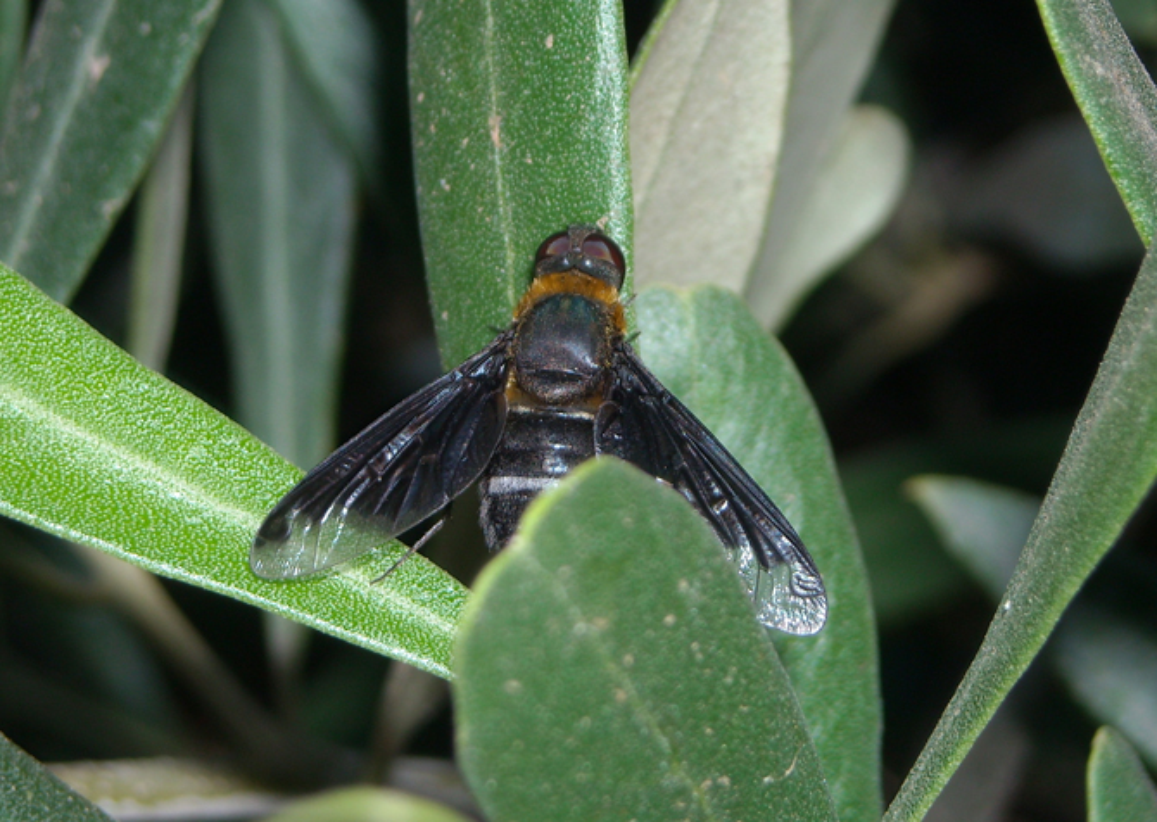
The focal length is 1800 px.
Looking through the camera, the bee fly seen at (536, 444) is about 0.07 m away.
Looking through the camera, the point at (26, 449) is about 0.06 m away.
Looking through the camera, the point at (632, 572) is about 0.05 m away.
Looking through the camera, the point at (296, 175) is about 0.09 m away.
Looking through the camera, the point at (398, 607) is about 0.06 m away.
The Euclidean distance from the point at (632, 572) to the bee fly seen at (536, 444) measures 0.03 m.
